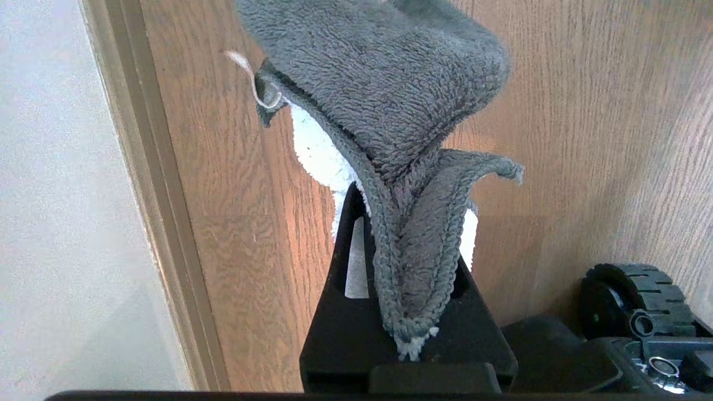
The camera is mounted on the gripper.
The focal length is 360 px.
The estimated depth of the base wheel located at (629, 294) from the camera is four hundred forty millimetres.
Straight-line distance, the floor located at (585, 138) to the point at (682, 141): one hundred twenty-two millimetres.
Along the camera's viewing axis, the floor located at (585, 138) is four hundred fifty-six millimetres out.
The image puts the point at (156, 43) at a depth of four hundred nineteen millimetres.
